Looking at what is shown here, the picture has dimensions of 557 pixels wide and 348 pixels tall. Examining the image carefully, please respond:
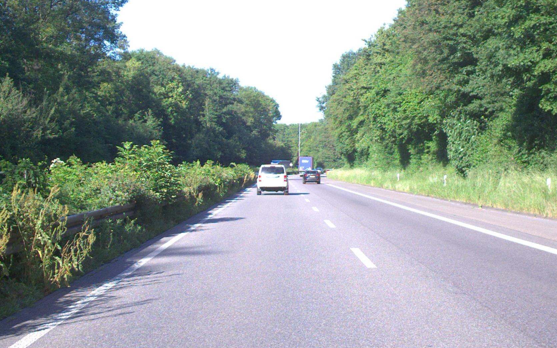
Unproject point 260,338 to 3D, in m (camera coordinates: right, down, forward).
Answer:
(-0.16, 1.52, 10.61)

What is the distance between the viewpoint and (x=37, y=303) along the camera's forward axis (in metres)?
12.6

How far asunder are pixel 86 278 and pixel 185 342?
563 centimetres

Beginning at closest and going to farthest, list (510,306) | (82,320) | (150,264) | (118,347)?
(118,347)
(82,320)
(510,306)
(150,264)

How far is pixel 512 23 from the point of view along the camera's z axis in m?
41.6

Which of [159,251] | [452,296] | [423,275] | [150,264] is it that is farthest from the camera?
[159,251]

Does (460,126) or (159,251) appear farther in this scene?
(460,126)

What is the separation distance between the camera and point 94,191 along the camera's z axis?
25231 millimetres

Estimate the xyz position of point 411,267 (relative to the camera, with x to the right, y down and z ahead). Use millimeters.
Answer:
(2130, 1492, 18299)

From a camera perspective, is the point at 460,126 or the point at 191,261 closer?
the point at 191,261

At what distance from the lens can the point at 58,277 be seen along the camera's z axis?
44.1 feet

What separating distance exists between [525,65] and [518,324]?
3158 cm

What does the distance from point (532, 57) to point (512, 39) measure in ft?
11.4

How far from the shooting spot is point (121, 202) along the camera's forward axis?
75.3 feet

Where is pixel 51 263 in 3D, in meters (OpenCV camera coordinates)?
(-2.67, 1.04, 13.47)

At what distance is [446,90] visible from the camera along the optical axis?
217ft

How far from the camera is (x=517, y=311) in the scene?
12726mm

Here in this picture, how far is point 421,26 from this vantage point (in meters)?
76.2

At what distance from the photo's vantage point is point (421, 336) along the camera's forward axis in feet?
35.3

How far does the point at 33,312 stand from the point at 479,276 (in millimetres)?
7249

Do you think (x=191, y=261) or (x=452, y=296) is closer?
(x=452, y=296)

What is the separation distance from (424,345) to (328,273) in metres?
7.09

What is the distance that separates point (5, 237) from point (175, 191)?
1757 cm
